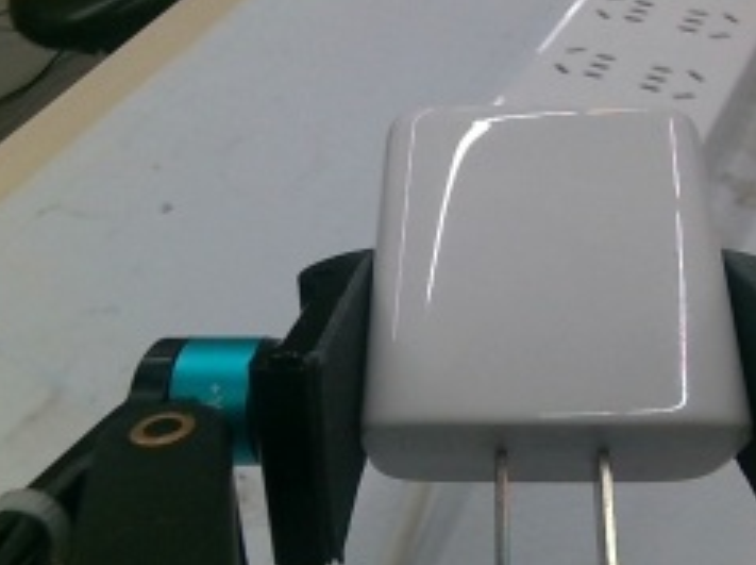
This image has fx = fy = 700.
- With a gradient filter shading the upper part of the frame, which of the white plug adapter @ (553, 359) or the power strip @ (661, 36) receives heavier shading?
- The power strip.
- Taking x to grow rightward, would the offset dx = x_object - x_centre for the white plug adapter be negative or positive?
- Positive.
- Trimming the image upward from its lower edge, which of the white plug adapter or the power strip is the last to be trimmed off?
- The power strip.
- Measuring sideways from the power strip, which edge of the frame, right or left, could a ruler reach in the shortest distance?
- Right.
